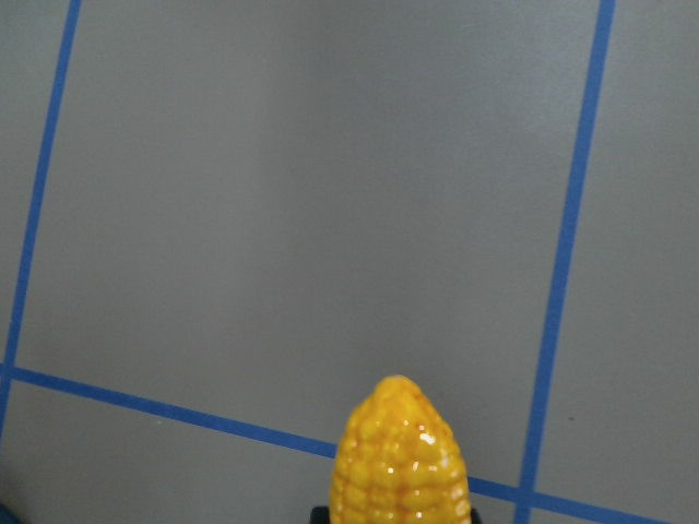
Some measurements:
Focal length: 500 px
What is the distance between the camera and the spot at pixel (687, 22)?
13.1 in
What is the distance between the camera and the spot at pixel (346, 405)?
14.0 in
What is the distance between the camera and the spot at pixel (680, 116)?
13.0 in
